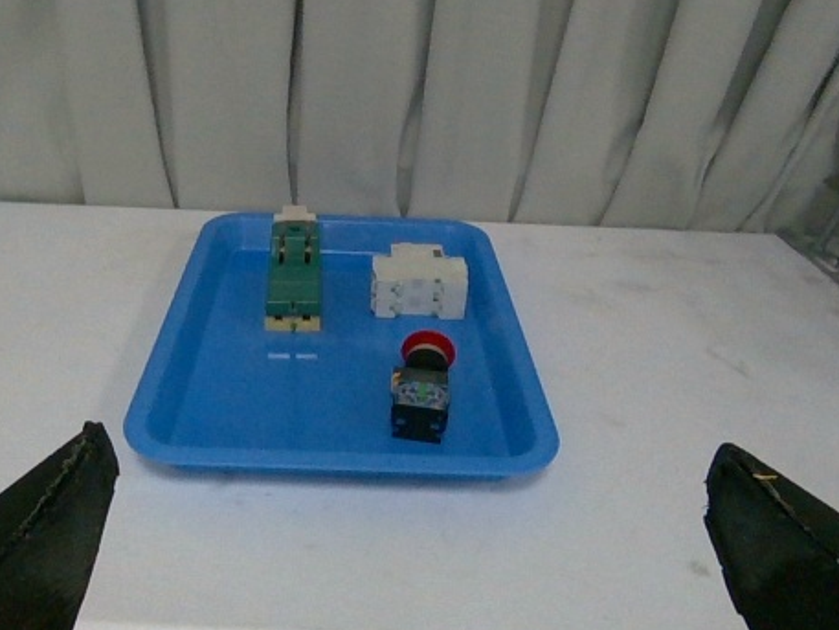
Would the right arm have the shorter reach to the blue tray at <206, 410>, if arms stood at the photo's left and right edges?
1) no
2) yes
1) no
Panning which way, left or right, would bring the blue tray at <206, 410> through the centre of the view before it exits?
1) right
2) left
2) left
